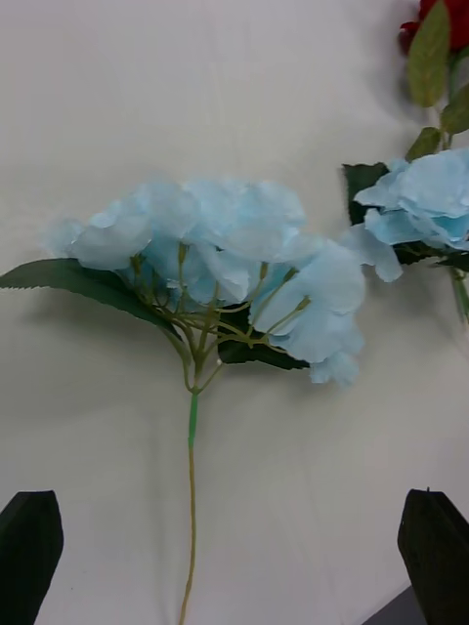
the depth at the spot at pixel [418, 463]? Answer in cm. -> Relative to the camera, the spot at pixel [418, 463] sits at a depth of 34.5 cm.
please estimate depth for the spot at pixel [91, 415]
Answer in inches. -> The range from the camera to the spot at pixel [91, 415] is 8.9 in.
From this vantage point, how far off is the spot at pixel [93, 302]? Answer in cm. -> The spot at pixel [93, 302] has a depth from the camera of 22.9 cm.
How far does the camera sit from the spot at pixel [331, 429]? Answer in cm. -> Measured from the camera, the spot at pixel [331, 429] is 30.3 cm away.
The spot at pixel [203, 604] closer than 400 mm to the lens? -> yes
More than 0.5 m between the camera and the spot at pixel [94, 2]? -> no
